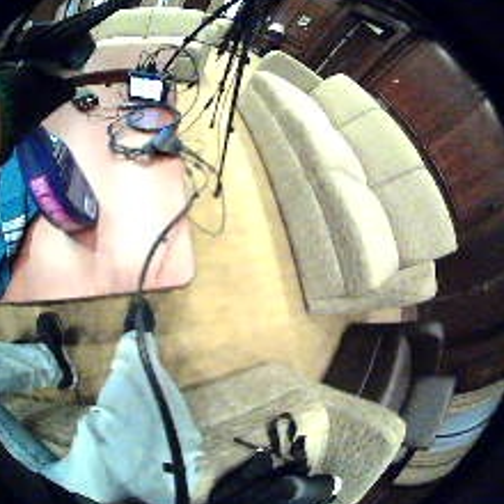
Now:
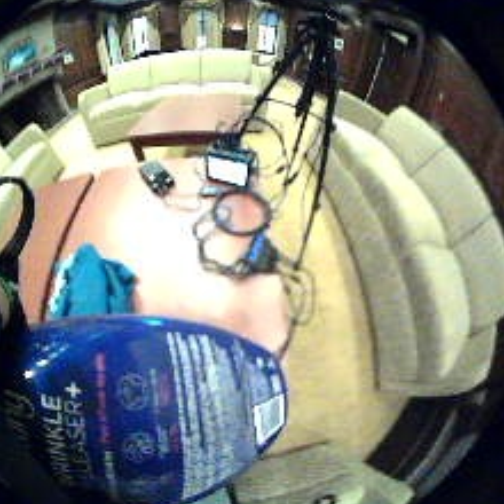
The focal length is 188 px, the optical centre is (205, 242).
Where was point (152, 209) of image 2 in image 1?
[75, 120]
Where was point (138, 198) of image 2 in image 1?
[68, 115]
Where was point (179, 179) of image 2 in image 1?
[103, 99]
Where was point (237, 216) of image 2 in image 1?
[148, 119]
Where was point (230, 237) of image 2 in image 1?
[140, 132]
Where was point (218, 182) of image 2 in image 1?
[138, 99]
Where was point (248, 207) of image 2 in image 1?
[160, 113]
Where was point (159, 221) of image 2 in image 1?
[82, 126]
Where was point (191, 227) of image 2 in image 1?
[107, 128]
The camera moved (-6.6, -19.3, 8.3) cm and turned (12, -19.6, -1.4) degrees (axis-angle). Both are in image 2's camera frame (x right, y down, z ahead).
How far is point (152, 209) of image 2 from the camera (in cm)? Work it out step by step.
Same point in image 1: (75, 120)
Lens distortion: too large to triangulate
Depth by eye ≈ 51.2 cm
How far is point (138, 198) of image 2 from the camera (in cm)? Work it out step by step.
Same point in image 1: (68, 115)
Lens distortion: too large to triangulate
Depth by eye ≈ 54.6 cm
